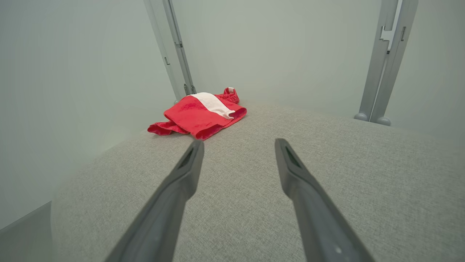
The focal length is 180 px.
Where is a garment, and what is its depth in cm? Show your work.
Position in the image: (205, 112)
Edge pixels: (165, 135), (237, 94)
Span in pixels = sqrt((237 - 165)^2 + (135 - 94)^2) = 83 px
Physical span: about 20.6 cm
Depth = focal length * physical span / span in pixels = 180 * 20.6 / 83 = 44.7 cm
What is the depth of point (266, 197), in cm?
22.1
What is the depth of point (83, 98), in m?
0.677
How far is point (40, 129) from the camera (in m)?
0.613
